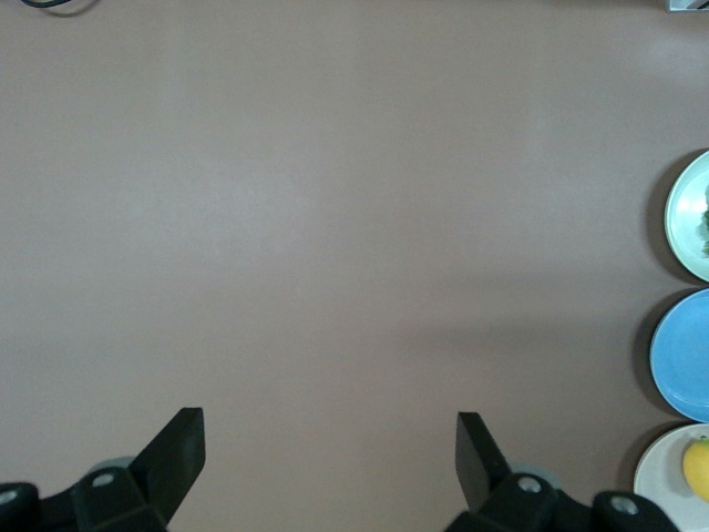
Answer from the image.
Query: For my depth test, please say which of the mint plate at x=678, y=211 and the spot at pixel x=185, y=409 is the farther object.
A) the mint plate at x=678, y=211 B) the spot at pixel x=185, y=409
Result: A
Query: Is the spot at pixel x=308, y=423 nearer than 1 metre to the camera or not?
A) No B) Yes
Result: B
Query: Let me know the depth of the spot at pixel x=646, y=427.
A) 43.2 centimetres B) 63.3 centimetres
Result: B
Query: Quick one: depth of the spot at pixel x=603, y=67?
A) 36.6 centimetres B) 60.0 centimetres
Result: B
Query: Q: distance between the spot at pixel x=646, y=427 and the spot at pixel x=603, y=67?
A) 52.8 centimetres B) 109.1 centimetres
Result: A
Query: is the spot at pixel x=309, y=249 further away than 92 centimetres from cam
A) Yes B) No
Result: B
